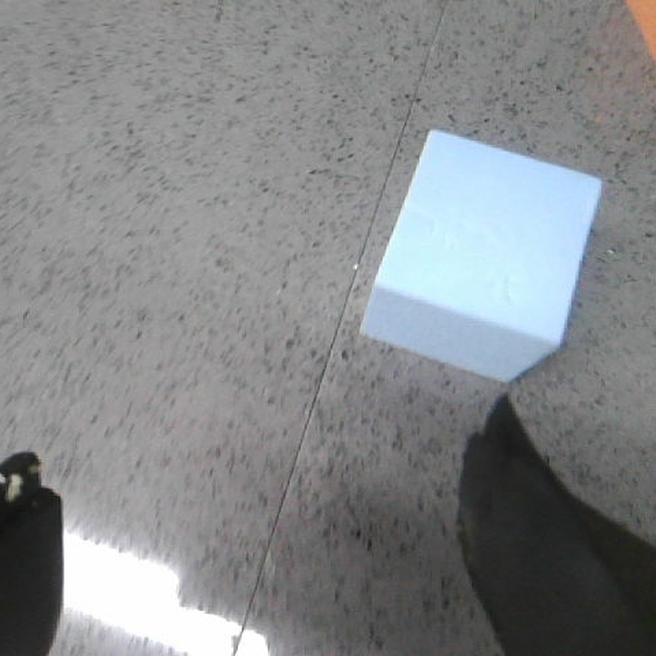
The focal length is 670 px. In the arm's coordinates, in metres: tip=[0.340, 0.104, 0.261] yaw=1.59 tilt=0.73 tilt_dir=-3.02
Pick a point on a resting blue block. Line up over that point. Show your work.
Resting blue block: at (474, 283)
Going straight down, the gripper lands at: (292, 536)
Gap right in the image ≈ 0.064 m
Gap up in the image ≈ 0.074 m
Image right, in the arm's axes = (cos(yaw), sin(yaw)) = (cos(1.59), sin(1.59)) = (-0.019, 1.000)
Image up, in the arm's axes = (-sin(yaw), cos(yaw)) = (-1.000, -0.019)
Move = gap right × image right + gap up × image up = 0.064 × (-0.019, 1.000) + 0.074 × (-1.000, -0.019) = (-0.075, 0.063) m
Target = tip + move = (0.340, 0.104) + (-0.075, 0.063) = (0.265, 0.167) m
Distance to move = √((-0.075)² + 0.063²) = 0.098 m
Lined up to begin with (within 0.02 m)? 0.098 ≥ 0.02, so no
